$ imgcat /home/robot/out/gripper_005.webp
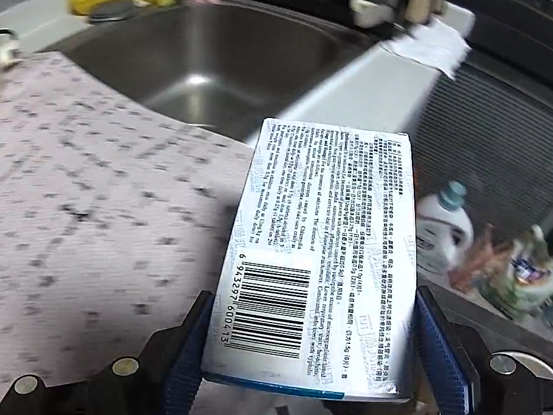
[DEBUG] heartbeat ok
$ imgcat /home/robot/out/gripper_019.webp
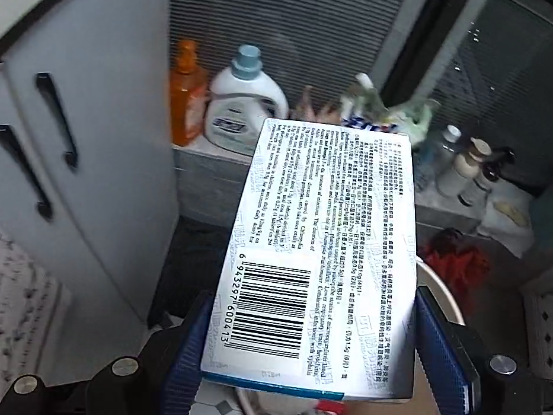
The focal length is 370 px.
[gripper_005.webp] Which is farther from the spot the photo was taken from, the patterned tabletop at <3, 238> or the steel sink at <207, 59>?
I think the steel sink.
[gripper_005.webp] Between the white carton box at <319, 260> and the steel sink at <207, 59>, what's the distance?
Just about 559 mm.
